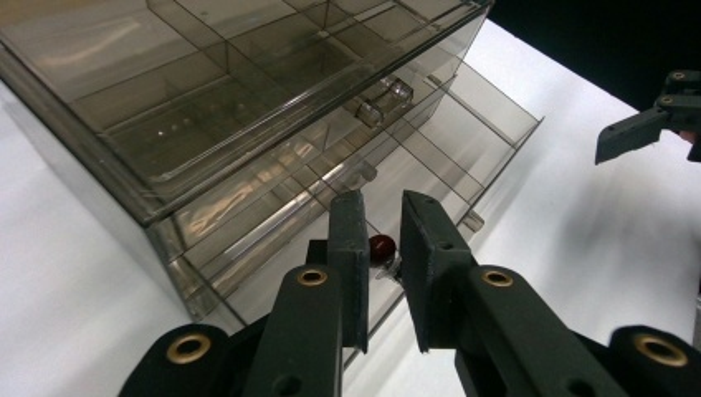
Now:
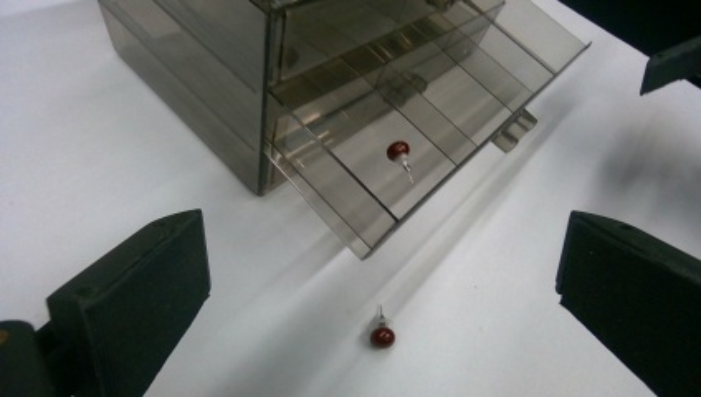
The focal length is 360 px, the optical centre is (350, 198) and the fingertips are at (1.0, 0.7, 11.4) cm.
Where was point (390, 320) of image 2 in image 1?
out of view
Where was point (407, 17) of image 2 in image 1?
[336, 135]
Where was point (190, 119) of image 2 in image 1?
[121, 241]
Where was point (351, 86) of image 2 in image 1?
[284, 208]
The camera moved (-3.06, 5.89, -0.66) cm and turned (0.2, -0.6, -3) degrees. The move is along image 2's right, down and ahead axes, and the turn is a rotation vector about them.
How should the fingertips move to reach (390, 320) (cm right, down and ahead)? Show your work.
In image 1: out of view, so can't triangulate
Depth ≈ 17.5 cm
Right of the camera = (x − centre x) × depth / focal length = (390 − 350) × 17.5 / 360 = 1.9 cm
Down from the camera = (y − centre y) × depth / focal length = (320 − 198) × 17.5 / 360 = 5.9 cm
From the fingertips = (right, down, depth) − fingertips = (1.9, 5.9, 17.5) − (1.0, 0.7, 11.4) = (0.9, 5.2, 6.1) cm
Would closing now pinch that exact spot? no
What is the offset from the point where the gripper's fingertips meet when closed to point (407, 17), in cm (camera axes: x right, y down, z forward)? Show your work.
In image 1: (336, 135)
Lens distortion: small
Without the rotation = (336, 135) rotated by (-0.2, 0.6, 3) degrees = (343, 136)
Shift in y = 136 − 17 = 119 px
Pixels from centre = 136 − 198 = -62 px
Depth = (focal length × move down − pixels from centre × move ahead) / shift = (360 × 5.89 − (-62) × (-0.66)) / 119 = (2120.4 − 40.92) / 119 = 2079.48 / 119 = 17.5 cm
Right of the camera = (x − centre x) × depth / focal length = (407 − 350) × 17.5 / 360 = 2.8 cm
Down from the camera = (y − centre y) × depth / focal length = (17 − 198) × 17.5 / 360 = -8.8 cm
From the fingertips = (right, down, depth) − fingertips = (2.8, -8.8, 17.5) − (1.0, 0.7, 11.4) = (1.8, -9.5, 6.1) cm
Would closing now pinch that exact spot? no
